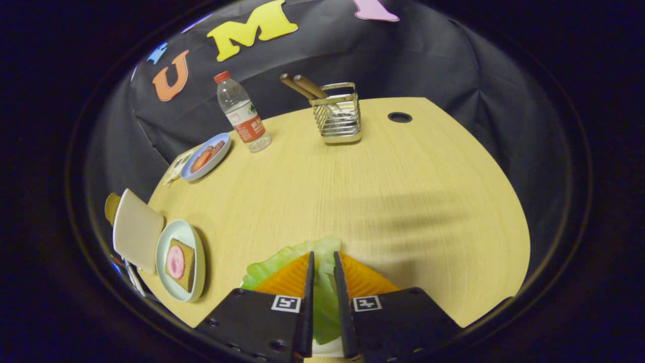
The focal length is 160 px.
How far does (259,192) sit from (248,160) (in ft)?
0.413

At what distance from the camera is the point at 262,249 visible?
6.95 inches

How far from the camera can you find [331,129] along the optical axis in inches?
10.63

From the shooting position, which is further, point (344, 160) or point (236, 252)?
point (344, 160)

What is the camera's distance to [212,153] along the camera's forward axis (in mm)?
381

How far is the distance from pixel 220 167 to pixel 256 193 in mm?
201

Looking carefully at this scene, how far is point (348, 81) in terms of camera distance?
471 mm

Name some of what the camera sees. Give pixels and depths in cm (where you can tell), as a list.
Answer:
- leafy greens [322,302]
- pale plate [164,242]
- bread slice [111,207]
- wire utensil holder [338,117]
- wooden table [403,202]: 17.8 cm
- water bottle [243,113]

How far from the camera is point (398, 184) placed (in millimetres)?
196

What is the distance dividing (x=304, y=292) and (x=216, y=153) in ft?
1.491

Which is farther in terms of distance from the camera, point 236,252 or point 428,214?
point 236,252

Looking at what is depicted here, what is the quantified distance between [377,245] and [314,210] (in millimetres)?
90

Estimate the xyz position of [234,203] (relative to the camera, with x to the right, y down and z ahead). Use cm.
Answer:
(-15.9, 3.7, 24.4)

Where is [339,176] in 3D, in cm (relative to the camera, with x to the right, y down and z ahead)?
(1.8, -1.3, 22.8)

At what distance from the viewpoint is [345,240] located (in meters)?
0.164

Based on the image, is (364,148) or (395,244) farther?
(364,148)

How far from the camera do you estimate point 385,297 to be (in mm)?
61

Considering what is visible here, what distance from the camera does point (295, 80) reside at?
15.8 cm
